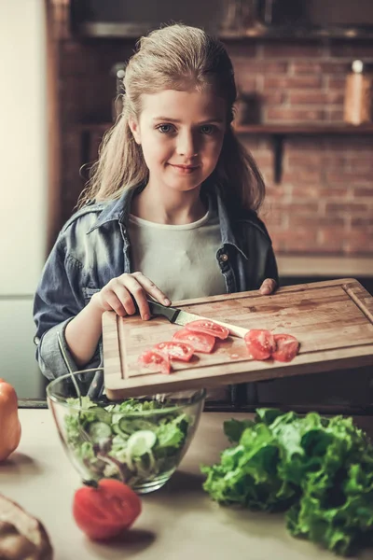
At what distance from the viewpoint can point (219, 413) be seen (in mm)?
1249

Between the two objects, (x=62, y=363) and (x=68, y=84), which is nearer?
(x=62, y=363)

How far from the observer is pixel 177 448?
96 cm

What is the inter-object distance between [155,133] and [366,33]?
7.89 ft

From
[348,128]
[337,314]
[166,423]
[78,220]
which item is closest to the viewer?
[166,423]

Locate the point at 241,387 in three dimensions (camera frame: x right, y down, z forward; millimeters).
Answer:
(127, 247, 1726)

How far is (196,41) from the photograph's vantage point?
152cm

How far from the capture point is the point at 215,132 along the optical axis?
145 centimetres

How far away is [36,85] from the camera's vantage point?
11.0ft

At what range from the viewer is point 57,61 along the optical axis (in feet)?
11.6

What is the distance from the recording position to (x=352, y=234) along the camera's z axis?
3.77m

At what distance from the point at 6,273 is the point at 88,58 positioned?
1.14 meters

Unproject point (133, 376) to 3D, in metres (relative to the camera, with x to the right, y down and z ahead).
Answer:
(-0.07, 0.14, 1.06)

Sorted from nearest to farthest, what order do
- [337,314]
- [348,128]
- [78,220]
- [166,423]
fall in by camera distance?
[166,423] → [337,314] → [78,220] → [348,128]

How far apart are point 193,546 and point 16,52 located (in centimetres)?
288

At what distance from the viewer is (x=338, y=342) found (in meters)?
1.19

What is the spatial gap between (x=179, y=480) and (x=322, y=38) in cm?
293

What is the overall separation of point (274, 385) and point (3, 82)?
1792mm

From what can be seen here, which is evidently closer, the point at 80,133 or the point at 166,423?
the point at 166,423

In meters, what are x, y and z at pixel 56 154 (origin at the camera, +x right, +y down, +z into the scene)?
(-0.63, -0.61, 3.63)

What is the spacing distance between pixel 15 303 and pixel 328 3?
2023 millimetres

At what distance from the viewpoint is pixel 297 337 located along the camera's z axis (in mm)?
1205
